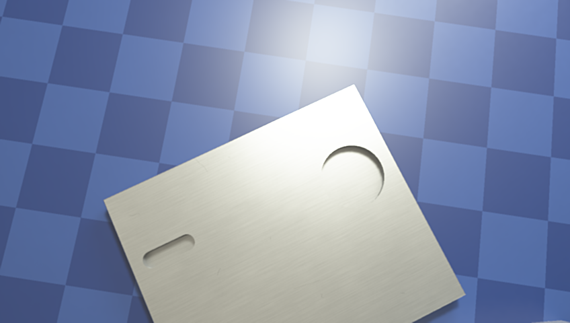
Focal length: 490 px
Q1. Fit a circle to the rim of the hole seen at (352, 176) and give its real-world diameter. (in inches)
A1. 2 inches

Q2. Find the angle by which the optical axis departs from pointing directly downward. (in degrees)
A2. 11°

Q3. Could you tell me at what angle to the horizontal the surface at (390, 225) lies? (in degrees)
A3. 0°

